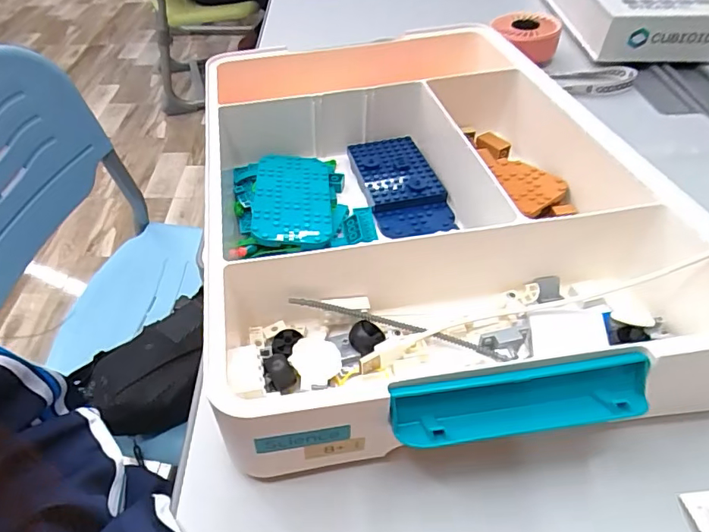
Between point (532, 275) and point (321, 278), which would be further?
point (532, 275)

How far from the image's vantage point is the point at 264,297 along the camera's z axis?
1.071 ft

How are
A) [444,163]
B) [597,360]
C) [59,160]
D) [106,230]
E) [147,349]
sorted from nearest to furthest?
[597,360]
[444,163]
[147,349]
[59,160]
[106,230]

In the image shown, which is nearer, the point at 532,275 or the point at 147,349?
the point at 532,275

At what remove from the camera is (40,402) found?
12.85 inches

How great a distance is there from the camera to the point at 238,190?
437 mm

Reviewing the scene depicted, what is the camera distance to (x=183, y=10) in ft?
5.324

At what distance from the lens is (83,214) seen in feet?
4.517

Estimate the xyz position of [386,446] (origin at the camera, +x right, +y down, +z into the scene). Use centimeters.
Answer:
(1.6, 9.6, 27.2)

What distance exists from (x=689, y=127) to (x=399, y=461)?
0.447m

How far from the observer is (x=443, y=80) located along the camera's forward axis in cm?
48.1

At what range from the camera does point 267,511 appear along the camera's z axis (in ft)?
0.880

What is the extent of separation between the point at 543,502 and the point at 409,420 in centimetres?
9.0

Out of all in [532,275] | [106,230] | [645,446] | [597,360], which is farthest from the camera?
[106,230]

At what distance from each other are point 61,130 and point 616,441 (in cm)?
71.7

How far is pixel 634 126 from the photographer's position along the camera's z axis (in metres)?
0.511

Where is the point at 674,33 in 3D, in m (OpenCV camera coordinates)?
(0.352, -0.260, 0.609)

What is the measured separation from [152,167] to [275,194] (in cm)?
134.2

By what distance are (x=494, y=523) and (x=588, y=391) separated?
8.3cm

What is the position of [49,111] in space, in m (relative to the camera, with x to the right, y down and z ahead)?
(-0.419, -0.212, 0.633)

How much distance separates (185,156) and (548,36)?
1.231 m

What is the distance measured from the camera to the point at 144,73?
201.6cm
